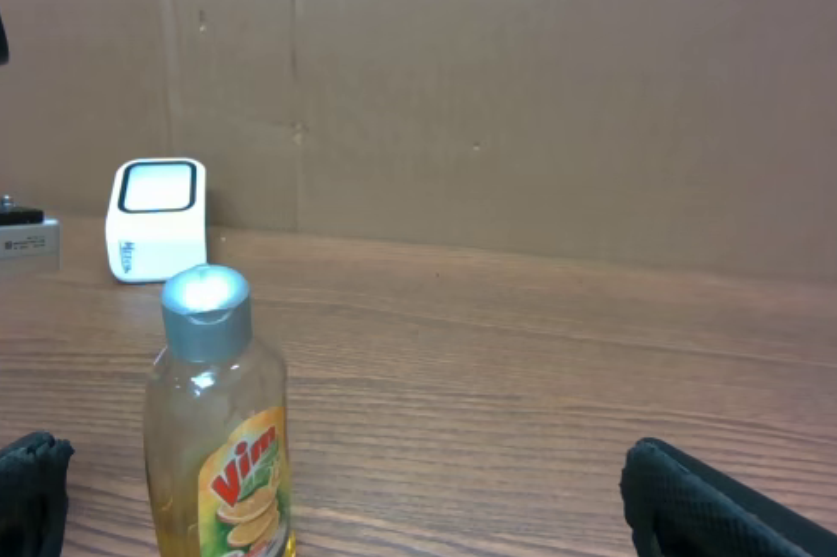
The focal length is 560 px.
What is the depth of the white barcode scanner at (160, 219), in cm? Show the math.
True span ≈ 8.8 cm
Opposite edges: (106, 221), (203, 219)
Span in the image = √((203 − 106)² + (221 − 219)²) = 97 px
Depth = focal length × true span ÷ span in the image = 560 × 8.8 ÷ 97 = 50.8 cm
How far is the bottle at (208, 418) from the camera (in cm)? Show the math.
True span ≈ 5.3 cm
Opposite edges: (144, 422), (286, 415)
Span in the image = √((286 − 144)² + (422 − 415)²) = 142 px
Depth = focal length × true span ÷ span in the image = 560 × 5.3 ÷ 142 = 20.9 cm
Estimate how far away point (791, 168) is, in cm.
53.7
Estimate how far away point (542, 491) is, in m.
0.321
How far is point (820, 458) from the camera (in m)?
0.351
